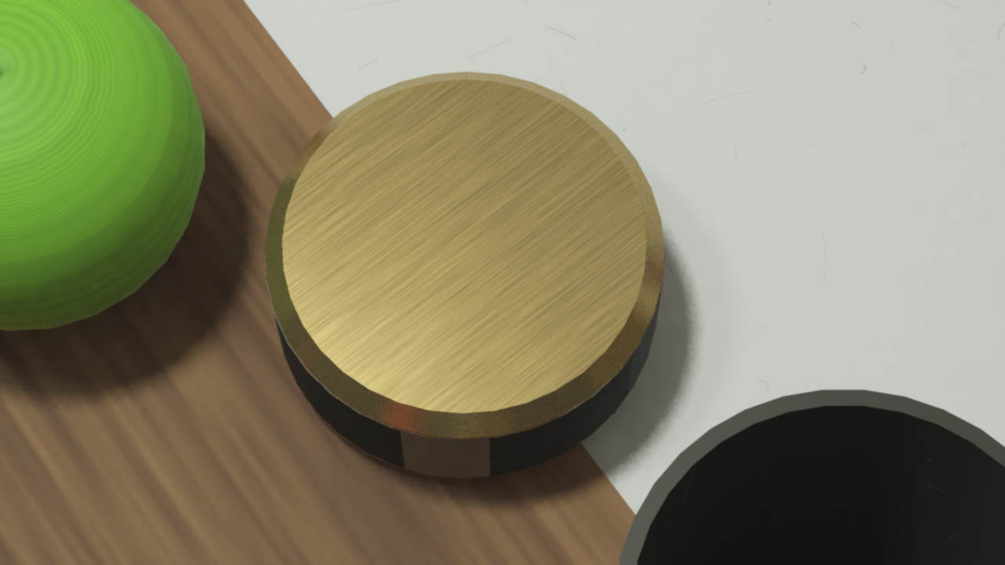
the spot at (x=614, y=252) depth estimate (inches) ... 20.0
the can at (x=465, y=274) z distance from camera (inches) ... 19.9
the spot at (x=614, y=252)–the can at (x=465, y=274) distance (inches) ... 1.3
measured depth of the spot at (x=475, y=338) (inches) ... 19.7
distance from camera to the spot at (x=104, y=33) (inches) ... 19.4
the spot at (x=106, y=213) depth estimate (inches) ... 19.3
